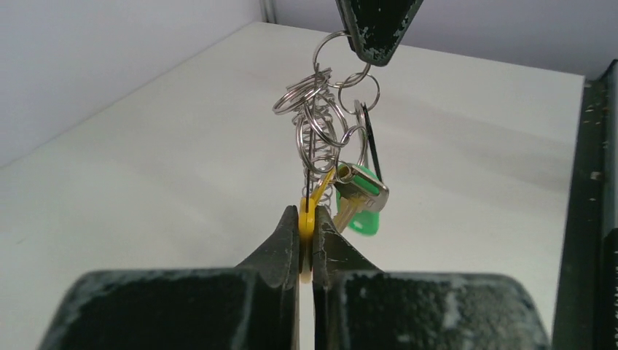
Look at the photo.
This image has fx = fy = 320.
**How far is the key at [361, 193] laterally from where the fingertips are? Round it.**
For the key at [361, 193]: 0.02 m right.

